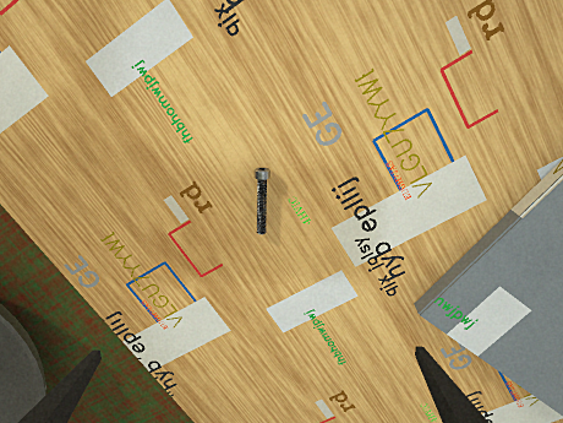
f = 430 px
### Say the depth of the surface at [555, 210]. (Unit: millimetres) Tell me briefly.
It's 201mm away.

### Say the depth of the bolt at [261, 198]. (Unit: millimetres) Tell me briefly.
It's 209mm away.

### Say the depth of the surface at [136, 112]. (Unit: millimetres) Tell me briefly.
It's 203mm away.

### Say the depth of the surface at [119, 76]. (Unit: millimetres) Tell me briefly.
It's 198mm away.

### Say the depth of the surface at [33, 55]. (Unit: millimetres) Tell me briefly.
It's 196mm away.

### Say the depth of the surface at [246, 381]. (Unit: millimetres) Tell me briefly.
It's 256mm away.

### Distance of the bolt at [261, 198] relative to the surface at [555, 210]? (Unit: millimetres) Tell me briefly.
It's about 135mm.

